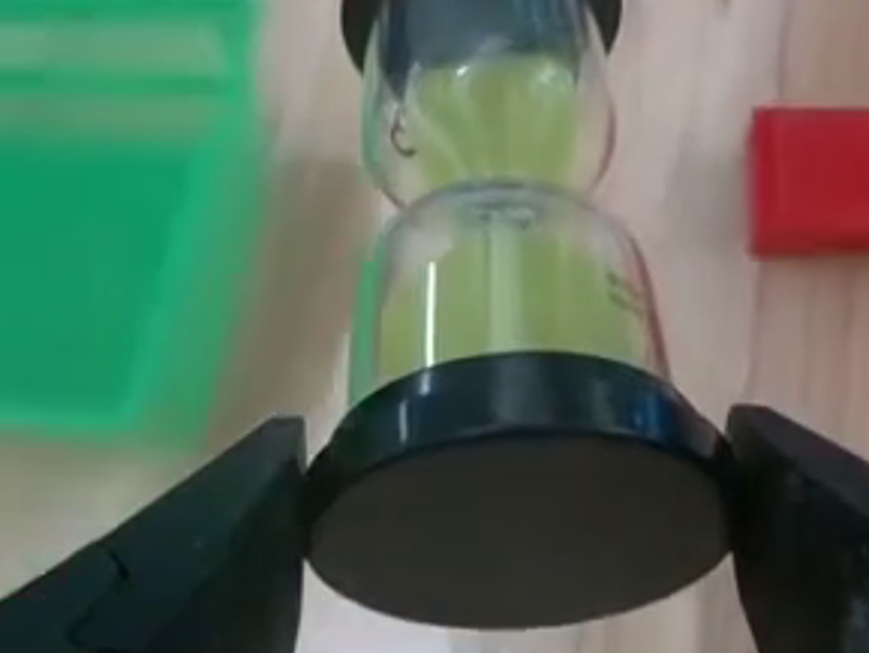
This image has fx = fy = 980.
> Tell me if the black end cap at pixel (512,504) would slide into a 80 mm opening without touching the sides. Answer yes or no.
yes
